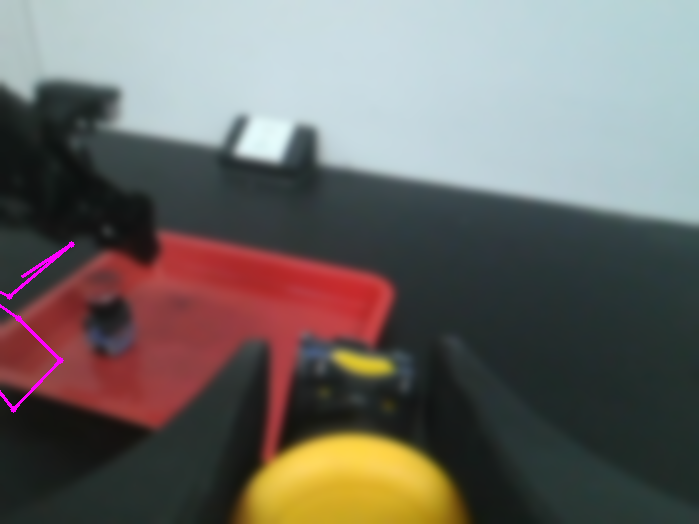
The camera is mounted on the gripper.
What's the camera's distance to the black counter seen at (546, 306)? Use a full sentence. The black counter seen at (546, 306) lies at roughly 62.4cm from the camera.
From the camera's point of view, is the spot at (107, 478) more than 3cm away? Yes.
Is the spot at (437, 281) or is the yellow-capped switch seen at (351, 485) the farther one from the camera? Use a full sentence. Out of the spot at (437, 281) and the yellow-capped switch seen at (351, 485), the one further from the camera is the spot at (437, 281).
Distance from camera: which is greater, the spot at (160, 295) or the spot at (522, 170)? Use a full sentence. Ranking the spot at (160, 295) and the spot at (522, 170) by depth, the farther comes out as the spot at (522, 170).
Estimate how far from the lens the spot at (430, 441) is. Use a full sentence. The photo places the spot at (430, 441) at a depth of 11.5cm.
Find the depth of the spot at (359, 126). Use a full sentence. Along the camera's viewing axis, the spot at (359, 126) is 91.7cm out.
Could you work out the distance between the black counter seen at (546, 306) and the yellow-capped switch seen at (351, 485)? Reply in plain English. Straight-line distance, the black counter seen at (546, 306) to the yellow-capped switch seen at (351, 485): 58.9cm.
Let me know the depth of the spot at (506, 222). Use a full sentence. Measured from the camera, the spot at (506, 222) is 80.3cm away.
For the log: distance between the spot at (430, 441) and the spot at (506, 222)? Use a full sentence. As the crow flies, the spot at (430, 441) to the spot at (506, 222) is 72.4cm.
